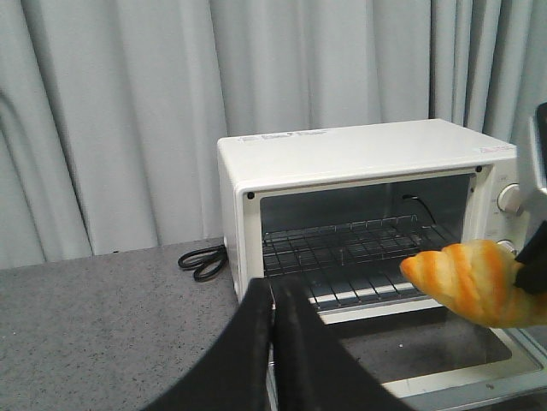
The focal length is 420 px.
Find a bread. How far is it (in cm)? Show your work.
Position in the image: (470, 276)
Edges: (460, 314), (502, 247)
Size in pixels = sqrt((502 - 460)^2 + (314 - 247)^2) = 79 px
Physical size ≈ 6.3 cm
Depth = focal length * physical size / size in pixels = 420 * 6.3 / 79 = 33.5 cm
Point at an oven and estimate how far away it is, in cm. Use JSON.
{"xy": [327, 207], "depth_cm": 65.9}
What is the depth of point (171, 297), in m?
0.59
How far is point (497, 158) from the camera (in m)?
0.47
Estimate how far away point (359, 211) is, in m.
0.67
